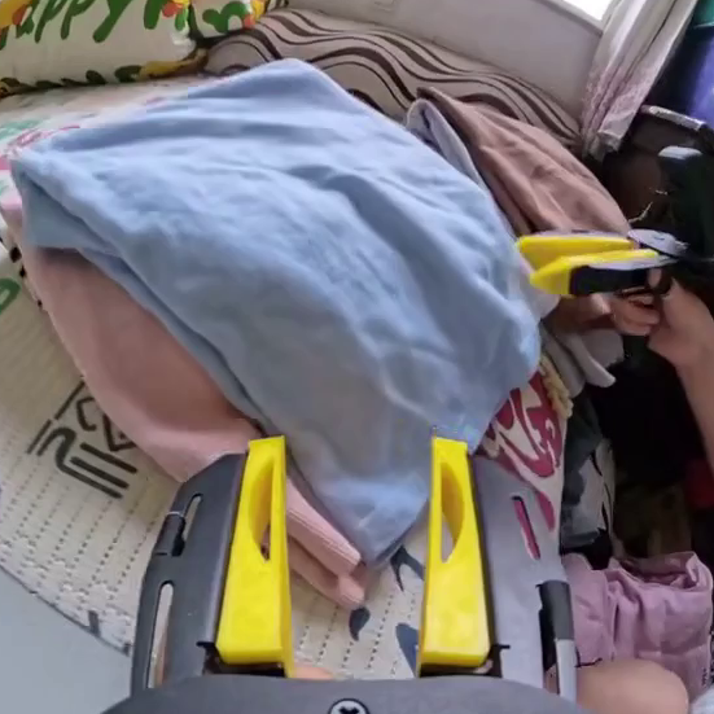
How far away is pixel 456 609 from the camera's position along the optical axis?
5.7 centimetres

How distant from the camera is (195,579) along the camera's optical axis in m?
0.062

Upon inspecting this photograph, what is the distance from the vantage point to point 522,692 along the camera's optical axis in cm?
3.6

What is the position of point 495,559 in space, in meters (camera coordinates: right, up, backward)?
(0.031, -0.043, -0.067)

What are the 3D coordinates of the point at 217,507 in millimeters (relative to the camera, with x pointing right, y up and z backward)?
(-35, -36, -81)

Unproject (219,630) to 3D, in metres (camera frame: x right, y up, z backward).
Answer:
(-0.027, -0.051, -0.053)

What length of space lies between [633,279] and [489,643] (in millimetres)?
251

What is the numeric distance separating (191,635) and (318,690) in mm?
29

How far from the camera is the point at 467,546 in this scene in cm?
7.1

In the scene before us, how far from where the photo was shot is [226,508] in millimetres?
81

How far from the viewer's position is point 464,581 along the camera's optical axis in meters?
0.063

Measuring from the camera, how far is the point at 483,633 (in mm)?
53

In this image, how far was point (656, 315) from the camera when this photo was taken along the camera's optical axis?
0.777ft

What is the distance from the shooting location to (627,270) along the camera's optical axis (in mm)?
203

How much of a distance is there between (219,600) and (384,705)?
3.9cm
